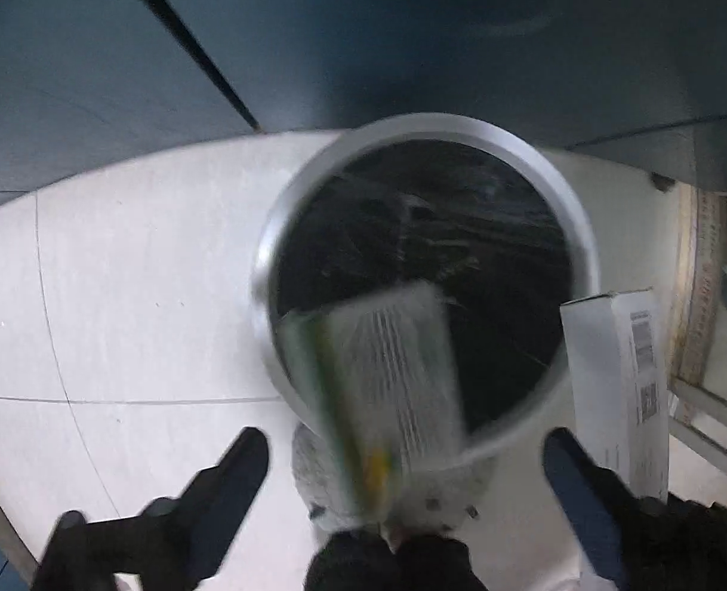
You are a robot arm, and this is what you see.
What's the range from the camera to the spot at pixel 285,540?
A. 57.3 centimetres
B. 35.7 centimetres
A.
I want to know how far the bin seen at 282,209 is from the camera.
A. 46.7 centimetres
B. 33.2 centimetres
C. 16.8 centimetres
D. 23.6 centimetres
D.
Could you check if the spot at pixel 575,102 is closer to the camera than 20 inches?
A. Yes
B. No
A.
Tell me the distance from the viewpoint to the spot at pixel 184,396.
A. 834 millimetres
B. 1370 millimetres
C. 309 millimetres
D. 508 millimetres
D.
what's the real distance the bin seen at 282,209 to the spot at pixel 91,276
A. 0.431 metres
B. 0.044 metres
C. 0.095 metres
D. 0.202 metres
A.
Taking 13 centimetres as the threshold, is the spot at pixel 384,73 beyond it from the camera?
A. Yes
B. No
A.
